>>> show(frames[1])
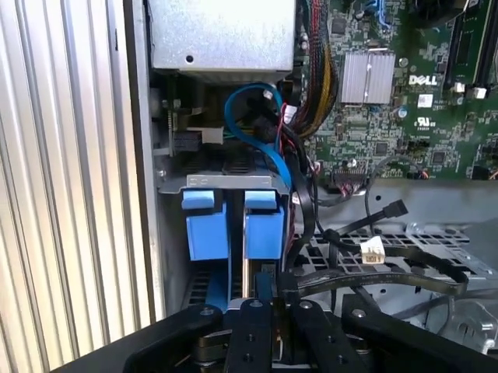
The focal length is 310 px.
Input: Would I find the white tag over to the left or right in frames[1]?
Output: right
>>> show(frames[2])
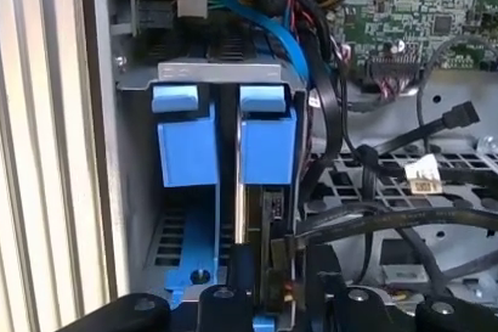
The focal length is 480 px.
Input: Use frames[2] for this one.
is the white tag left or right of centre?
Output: right
